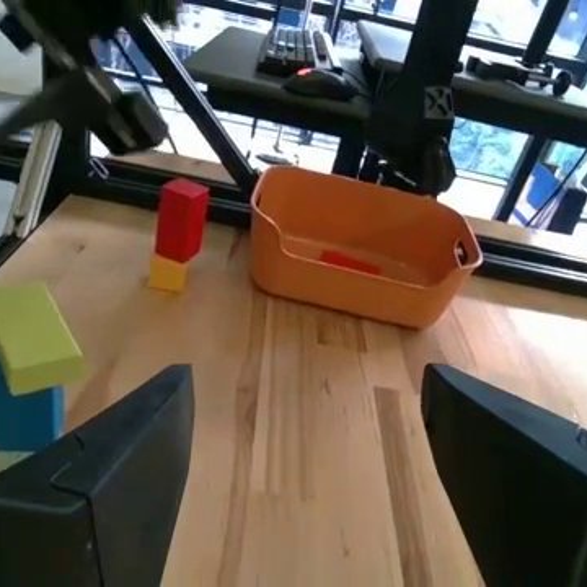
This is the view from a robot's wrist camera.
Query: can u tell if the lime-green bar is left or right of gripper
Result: left
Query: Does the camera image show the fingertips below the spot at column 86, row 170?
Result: yes
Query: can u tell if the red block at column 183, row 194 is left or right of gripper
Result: left
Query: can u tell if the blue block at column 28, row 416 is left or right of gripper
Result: left
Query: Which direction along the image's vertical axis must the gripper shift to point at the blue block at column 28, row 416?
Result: down
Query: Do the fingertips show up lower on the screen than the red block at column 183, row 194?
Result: yes
